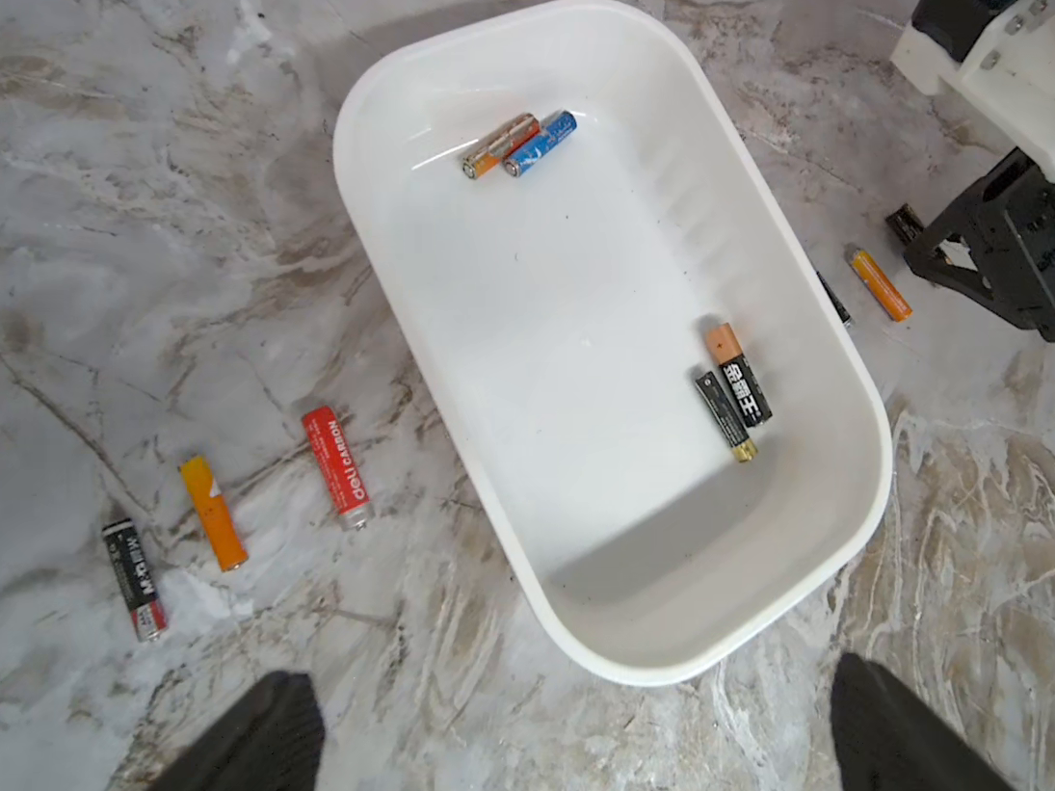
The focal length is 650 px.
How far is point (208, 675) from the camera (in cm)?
24.3
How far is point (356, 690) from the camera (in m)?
0.255
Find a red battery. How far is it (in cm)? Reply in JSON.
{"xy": [321, 421], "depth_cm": 26.2}
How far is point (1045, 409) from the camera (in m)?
0.375
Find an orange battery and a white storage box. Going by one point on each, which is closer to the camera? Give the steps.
Orange battery: at (205, 493), depth ≈ 25.0 cm
White storage box: at (559, 276), depth ≈ 31.5 cm
Compare the depths: 25.0 < 31.5
Answer: orange battery
